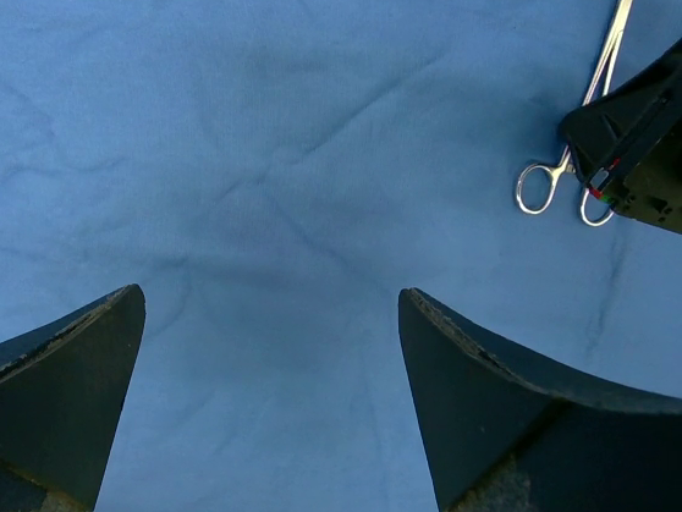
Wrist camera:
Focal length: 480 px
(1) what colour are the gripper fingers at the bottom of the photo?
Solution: the gripper fingers are black.
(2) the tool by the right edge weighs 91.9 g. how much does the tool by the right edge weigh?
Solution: it weighs 91.9 g.
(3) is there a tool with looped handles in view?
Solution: yes, there is
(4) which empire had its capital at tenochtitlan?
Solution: the aztec empire
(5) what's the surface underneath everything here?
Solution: a blue cloth
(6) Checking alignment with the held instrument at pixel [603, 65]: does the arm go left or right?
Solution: My answer: right.
